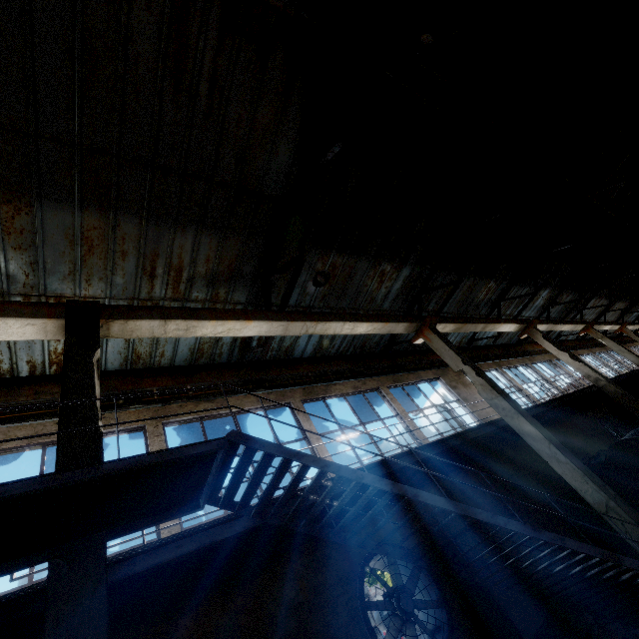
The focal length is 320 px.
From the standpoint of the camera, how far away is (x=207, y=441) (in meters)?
3.13

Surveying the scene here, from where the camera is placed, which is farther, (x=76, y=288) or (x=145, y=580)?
(x=76, y=288)

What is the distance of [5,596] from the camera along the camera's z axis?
3174 millimetres

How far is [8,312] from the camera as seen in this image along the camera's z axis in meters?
5.16

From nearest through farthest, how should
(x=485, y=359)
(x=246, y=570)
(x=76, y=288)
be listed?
(x=246, y=570) < (x=76, y=288) < (x=485, y=359)

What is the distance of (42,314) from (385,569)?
9.37m

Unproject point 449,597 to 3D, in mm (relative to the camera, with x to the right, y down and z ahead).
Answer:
(2949, 6293, 7230)

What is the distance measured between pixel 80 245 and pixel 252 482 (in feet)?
19.8

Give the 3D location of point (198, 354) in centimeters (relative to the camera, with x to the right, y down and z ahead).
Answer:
(-369, 108, 971)

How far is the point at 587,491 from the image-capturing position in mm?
7652

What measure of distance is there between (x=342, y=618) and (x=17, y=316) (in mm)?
7962

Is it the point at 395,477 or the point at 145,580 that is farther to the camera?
the point at 395,477

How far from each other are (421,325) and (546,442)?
4874mm

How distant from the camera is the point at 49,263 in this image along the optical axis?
6.42m

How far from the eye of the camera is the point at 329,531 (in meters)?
4.18

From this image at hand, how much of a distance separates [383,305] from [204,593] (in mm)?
10000

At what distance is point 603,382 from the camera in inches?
563

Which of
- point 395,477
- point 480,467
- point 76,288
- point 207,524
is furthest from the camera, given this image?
point 480,467

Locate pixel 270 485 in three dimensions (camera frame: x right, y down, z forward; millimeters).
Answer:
(-560, 1884, 3621)

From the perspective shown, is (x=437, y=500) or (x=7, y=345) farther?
(x=7, y=345)

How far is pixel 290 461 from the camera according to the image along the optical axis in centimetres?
346

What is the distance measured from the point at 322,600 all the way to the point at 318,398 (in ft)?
17.6

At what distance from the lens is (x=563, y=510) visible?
10953 mm
